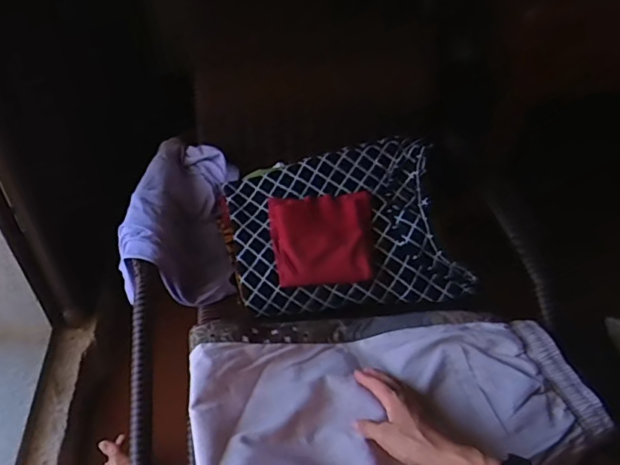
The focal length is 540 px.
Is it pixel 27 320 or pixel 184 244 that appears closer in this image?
pixel 184 244

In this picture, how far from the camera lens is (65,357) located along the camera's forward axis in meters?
1.037

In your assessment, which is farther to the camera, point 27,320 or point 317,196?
point 27,320

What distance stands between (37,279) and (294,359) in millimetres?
592

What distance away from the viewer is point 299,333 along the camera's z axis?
27.54 inches

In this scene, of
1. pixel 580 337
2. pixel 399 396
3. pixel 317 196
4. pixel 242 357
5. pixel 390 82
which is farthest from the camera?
pixel 580 337

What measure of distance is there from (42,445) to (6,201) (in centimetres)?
43.8

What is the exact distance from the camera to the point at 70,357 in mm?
1041

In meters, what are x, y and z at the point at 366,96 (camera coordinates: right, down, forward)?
(0.101, -0.248, 1.011)

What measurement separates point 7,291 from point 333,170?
662 mm

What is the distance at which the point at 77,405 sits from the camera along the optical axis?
3.211 ft

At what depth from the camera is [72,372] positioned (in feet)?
3.362

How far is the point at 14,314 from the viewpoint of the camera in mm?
1024

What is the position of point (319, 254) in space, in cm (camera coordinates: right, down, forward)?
(1.2, 3.2, 76.1)

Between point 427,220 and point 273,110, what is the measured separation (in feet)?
1.573

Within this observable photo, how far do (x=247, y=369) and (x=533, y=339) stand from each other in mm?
357

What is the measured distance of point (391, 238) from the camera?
794 mm

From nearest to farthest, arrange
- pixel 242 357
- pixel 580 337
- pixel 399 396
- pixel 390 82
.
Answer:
pixel 399 396 < pixel 242 357 < pixel 390 82 < pixel 580 337

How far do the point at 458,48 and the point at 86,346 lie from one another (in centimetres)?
131.0

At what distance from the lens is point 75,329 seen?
1085 mm

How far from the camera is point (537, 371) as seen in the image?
64.6 centimetres

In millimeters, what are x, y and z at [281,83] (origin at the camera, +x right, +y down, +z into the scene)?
(-60, -303, 1111)
